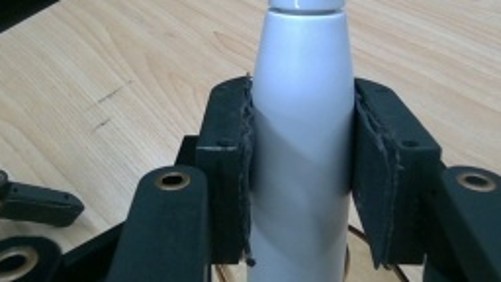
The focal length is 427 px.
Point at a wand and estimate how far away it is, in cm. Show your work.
Location: (302, 94)
Endpoints: (253, 85), (353, 87)
Span in the image = sqrt((353 - 253)^2 + (87 - 85)^2) = 100 px
Real span ≈ 2.1 cm
Distance from the camera = focal length * real span / span in the image = 427 * 2.1 / 100 = 9.0 cm
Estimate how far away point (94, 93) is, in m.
0.321
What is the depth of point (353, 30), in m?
0.344
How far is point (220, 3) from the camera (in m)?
0.384
